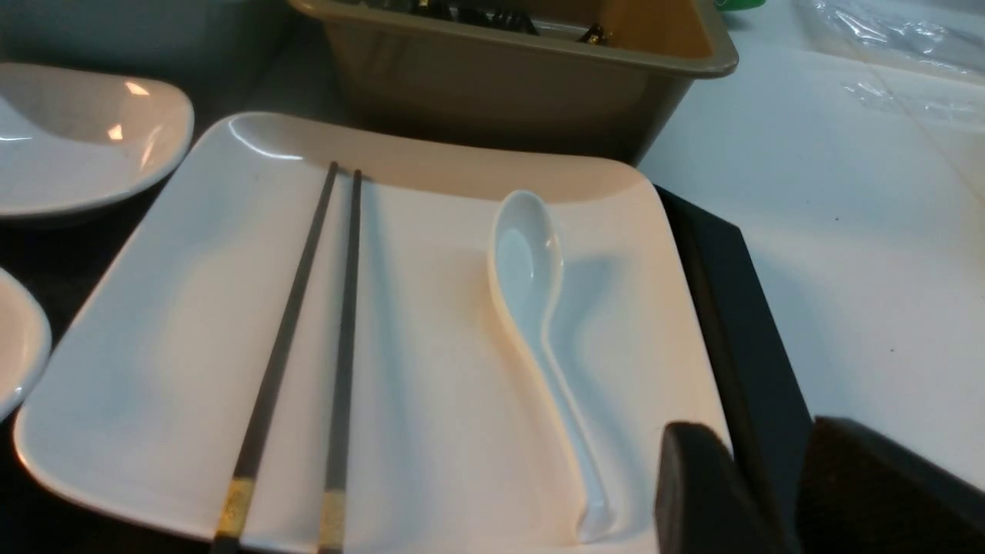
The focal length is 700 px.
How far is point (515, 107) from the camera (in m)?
0.368
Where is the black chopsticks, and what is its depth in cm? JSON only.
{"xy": [285, 338], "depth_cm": 28.0}
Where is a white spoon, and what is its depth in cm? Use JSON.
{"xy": [527, 262], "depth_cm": 33.7}
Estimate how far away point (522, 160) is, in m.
0.383
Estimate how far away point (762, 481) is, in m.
0.255
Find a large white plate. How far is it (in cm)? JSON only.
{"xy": [432, 308], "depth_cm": 30.5}
